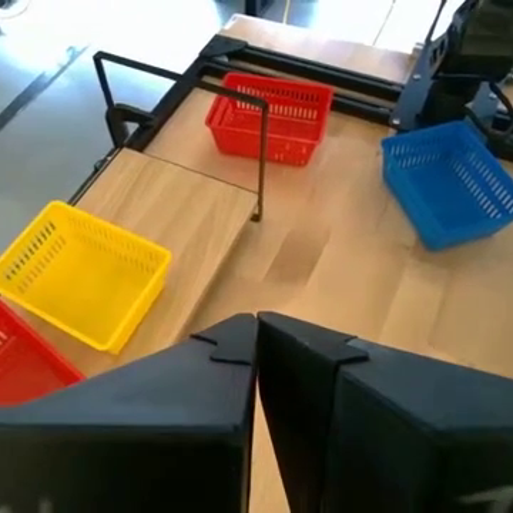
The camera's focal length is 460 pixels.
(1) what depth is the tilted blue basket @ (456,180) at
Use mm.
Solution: around 599 millimeters
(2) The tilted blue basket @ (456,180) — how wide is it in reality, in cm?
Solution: around 12.3 centimeters
